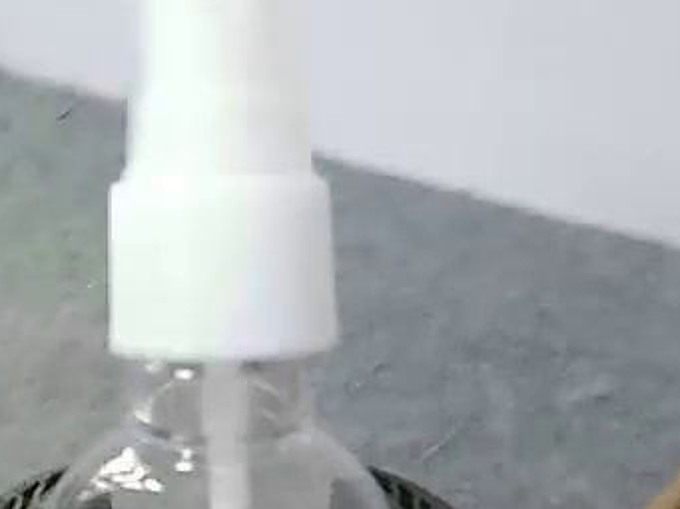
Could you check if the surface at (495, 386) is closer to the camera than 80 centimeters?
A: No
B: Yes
B
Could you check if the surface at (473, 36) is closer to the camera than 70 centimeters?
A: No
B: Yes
B
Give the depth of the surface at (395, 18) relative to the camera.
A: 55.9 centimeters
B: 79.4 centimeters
A
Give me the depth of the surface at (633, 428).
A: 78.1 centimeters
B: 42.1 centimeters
B
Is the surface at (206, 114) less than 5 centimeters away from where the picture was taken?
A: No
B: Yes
A
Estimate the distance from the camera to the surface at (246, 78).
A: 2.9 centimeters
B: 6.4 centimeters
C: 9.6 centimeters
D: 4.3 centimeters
C
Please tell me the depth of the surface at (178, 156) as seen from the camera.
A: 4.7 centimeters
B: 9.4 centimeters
B
